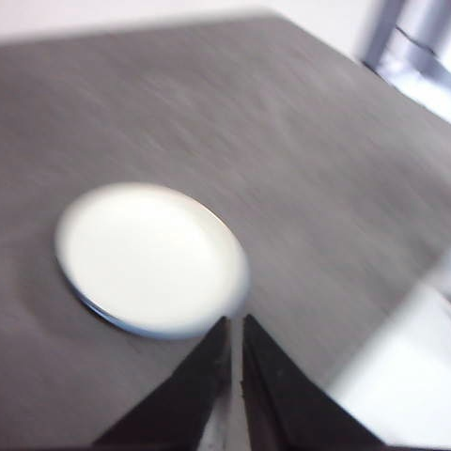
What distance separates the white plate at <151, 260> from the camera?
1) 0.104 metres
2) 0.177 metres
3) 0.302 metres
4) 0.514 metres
4) 0.514 metres
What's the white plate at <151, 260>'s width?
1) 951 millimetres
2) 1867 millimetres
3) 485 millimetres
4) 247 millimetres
4) 247 millimetres
